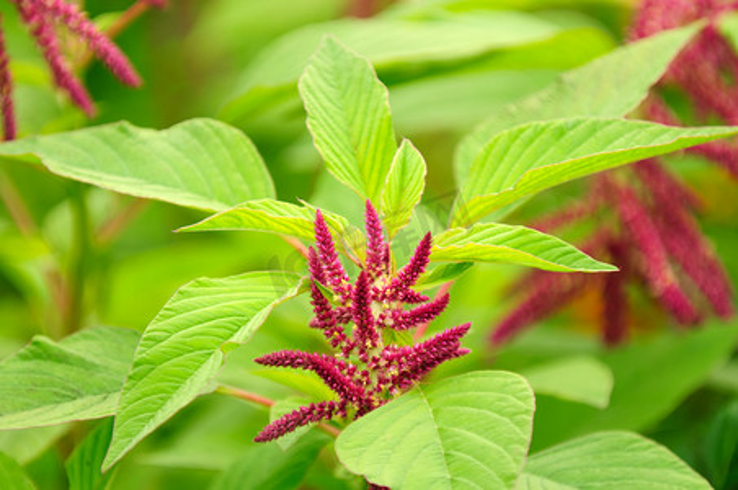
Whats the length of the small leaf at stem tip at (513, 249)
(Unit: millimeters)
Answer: 60 millimeters.
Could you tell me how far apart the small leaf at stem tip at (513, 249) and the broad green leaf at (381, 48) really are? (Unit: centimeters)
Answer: 19.6 centimeters.
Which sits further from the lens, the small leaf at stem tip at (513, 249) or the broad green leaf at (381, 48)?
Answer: The broad green leaf.
